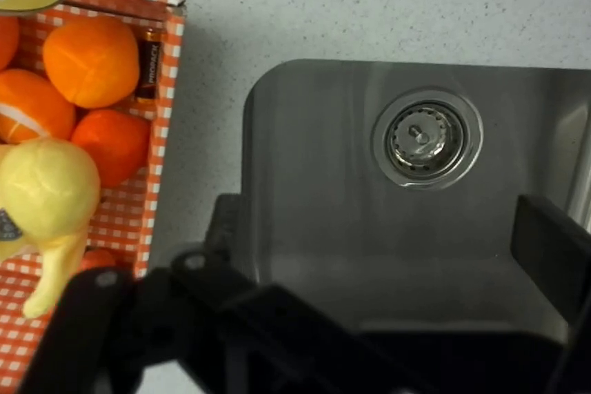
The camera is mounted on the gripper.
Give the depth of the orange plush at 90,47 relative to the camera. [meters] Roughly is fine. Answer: Approximately 0.29 m.
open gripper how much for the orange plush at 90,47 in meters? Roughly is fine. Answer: Approximately 0.05 m.
